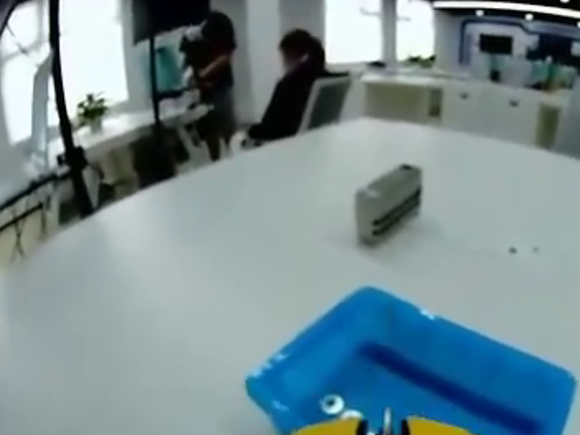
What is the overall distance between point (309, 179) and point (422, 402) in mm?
476

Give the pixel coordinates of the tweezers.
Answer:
(387, 422)

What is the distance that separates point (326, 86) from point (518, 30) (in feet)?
16.088

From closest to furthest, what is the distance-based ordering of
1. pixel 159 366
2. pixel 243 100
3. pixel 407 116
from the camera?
1. pixel 159 366
2. pixel 407 116
3. pixel 243 100

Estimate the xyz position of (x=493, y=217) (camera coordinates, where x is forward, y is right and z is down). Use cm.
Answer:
(43.0, 28.1, -0.3)

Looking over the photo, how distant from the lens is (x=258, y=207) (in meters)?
0.550

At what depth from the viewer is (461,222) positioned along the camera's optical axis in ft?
1.415

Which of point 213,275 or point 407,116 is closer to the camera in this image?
point 213,275

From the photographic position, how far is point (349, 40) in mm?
4538

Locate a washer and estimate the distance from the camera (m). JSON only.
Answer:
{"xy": [329, 404], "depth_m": 0.222}

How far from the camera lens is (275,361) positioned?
0.206 meters

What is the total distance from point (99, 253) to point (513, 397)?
21.88 inches

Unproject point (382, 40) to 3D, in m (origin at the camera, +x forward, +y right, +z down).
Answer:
(4.914, 1.297, -2.833)

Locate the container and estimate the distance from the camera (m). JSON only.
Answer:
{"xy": [425, 372], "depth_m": 0.225}

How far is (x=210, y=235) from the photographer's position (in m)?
0.489

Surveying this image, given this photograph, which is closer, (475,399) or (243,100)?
(475,399)

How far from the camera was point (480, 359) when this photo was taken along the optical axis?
7.47 inches

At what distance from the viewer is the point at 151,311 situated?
1.158 ft

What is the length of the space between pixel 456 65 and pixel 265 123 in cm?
507.8

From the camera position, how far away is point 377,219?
39.1 cm
